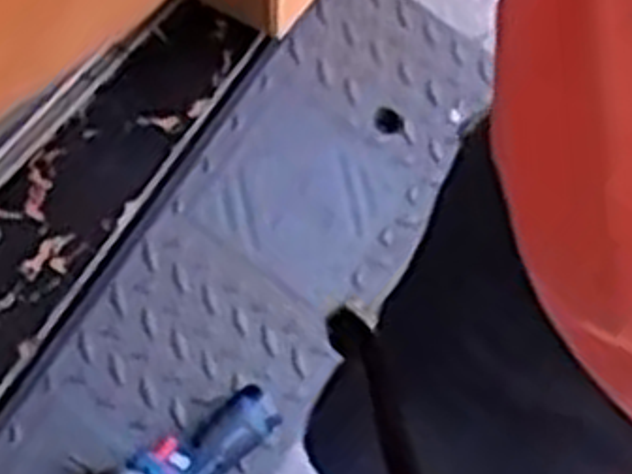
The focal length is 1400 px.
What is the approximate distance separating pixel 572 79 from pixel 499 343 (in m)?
0.23

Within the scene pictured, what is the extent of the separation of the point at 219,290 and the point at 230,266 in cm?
3.0

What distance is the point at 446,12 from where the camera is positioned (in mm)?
1657

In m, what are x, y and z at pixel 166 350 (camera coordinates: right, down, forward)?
(-0.149, 0.114, 1.402)

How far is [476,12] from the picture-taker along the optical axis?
5.436 feet

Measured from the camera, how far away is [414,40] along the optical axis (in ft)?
5.24

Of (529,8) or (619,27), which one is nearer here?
(619,27)

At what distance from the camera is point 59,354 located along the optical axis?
4.499 feet

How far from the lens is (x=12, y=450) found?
4.336 ft

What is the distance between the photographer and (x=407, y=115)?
61.62 inches

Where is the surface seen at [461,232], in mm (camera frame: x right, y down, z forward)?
(71, -2, 714)

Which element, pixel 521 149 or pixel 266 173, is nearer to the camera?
pixel 521 149

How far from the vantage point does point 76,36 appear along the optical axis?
1.129 ft

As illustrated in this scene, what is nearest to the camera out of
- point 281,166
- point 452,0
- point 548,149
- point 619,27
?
point 619,27

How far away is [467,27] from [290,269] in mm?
377

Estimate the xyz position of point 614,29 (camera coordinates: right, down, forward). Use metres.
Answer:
(0.084, -0.059, 0.417)

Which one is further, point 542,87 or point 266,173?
point 266,173

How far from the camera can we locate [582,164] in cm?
44.7

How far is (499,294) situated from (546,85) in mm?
203

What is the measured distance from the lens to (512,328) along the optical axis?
659 mm

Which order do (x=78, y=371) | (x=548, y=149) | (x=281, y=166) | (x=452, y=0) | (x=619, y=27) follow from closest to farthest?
(x=619, y=27) → (x=548, y=149) → (x=78, y=371) → (x=281, y=166) → (x=452, y=0)

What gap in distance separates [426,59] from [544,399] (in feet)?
3.23

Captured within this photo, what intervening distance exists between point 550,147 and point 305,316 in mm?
986
